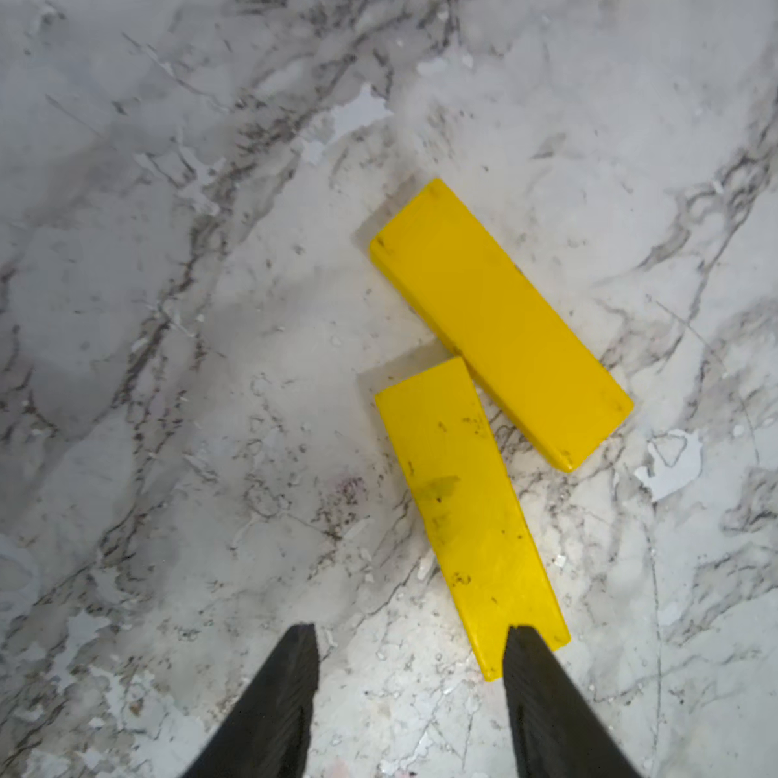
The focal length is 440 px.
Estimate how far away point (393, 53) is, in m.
0.15
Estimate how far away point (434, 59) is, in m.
0.15
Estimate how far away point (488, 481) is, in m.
0.14
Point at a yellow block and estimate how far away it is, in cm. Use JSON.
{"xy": [432, 414], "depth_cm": 13.6}
